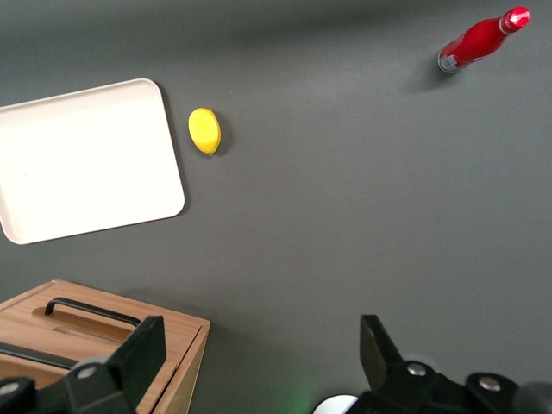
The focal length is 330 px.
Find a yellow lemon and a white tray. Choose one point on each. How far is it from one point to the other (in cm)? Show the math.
Yellow lemon: at (203, 125), depth ≈ 60.4 cm
White tray: at (89, 163), depth ≈ 65.4 cm
Offset in the image plane ≈ 24.8 cm
Depth offset = 65.4 - 60.4 = 5.0 cm
Total distance = √(offset in the image plane² + depth offset²) = √(24.8² + 5.0²) = 25.3 cm
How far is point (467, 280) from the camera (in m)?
0.68
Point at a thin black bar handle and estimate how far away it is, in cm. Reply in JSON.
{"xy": [60, 301], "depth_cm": 56.5}
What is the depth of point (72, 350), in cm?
49.4
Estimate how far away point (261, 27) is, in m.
0.62
